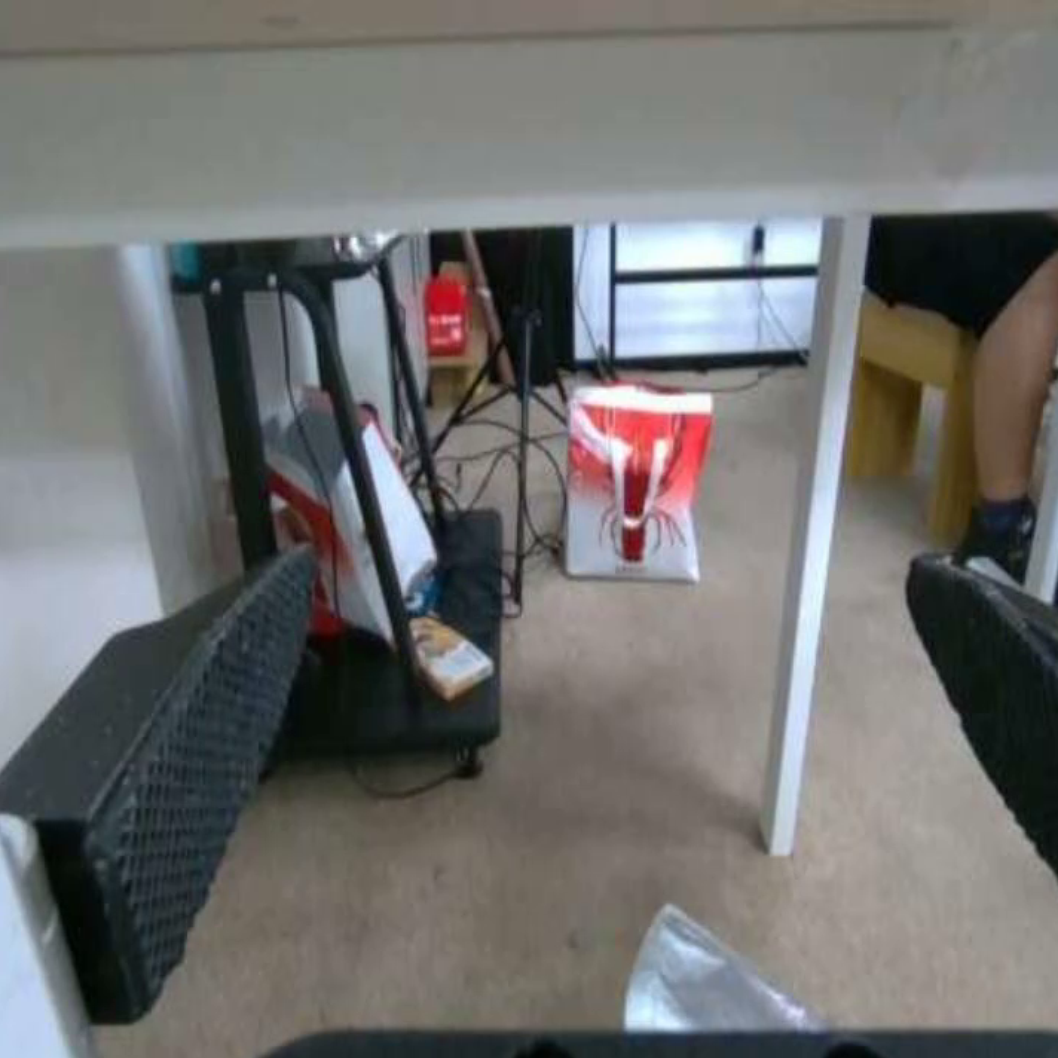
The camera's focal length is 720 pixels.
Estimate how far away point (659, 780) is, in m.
1.126
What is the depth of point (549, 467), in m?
2.069
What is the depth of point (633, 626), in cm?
148.4
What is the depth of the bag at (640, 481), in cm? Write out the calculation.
Actual size: about 27.9 cm
Endpoints: (567, 478), (696, 485)
Size in the image = sqrt((696 - 567)^2 + (485 - 478)^2) = 129 px
Depth = focal length * actual size / size in the image = 720 * 27.9 / 129 = 155.7 cm
